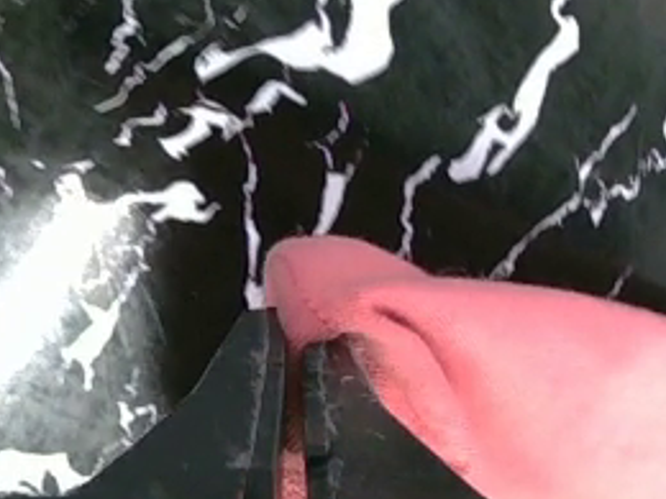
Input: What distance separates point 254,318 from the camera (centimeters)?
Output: 14.4 centimeters
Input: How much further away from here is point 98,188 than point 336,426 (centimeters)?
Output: 13.2 centimeters
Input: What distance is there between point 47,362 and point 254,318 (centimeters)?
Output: 11.5 centimeters
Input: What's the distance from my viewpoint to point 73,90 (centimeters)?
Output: 22.4 centimeters
